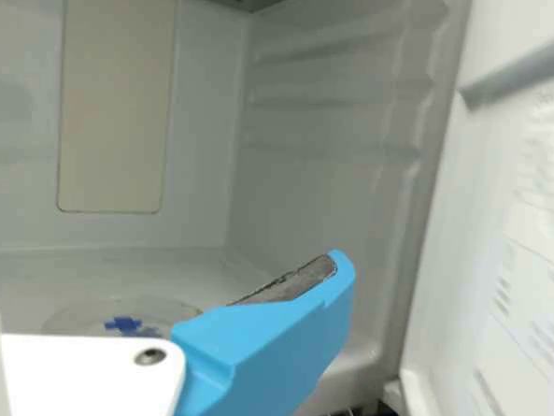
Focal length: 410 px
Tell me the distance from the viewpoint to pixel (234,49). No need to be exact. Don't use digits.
four hundred sixty-four millimetres
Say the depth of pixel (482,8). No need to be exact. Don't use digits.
two hundred nine millimetres
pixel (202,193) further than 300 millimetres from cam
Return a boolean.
true
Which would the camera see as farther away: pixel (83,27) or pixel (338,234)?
pixel (83,27)
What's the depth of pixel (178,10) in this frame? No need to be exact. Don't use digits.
four hundred twenty-seven millimetres
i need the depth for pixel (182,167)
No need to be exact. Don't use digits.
four hundred sixty-four millimetres
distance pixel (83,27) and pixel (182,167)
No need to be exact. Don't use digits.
one hundred sixty-three millimetres
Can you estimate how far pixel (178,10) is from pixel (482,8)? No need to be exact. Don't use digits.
three hundred seventeen millimetres
